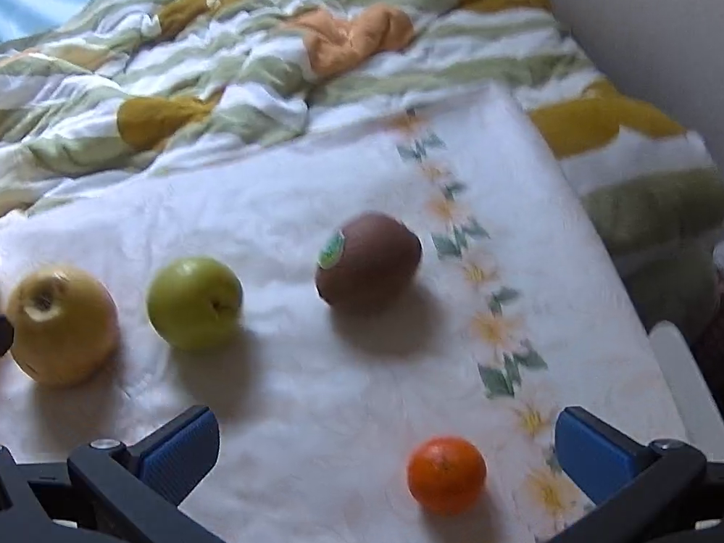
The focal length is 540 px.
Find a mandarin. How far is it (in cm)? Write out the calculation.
Position in the image: (446, 475)
Opposite edges: (406, 476), (487, 476)
Size in pixels = 487 - 406 = 81 px
Actual size: about 3.5 cm
Depth = focal length * actual size / size in pixels = 540 * 3.5 / 81 = 23.3 cm
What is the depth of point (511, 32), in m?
0.839
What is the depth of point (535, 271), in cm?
31.0
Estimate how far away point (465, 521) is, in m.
0.230
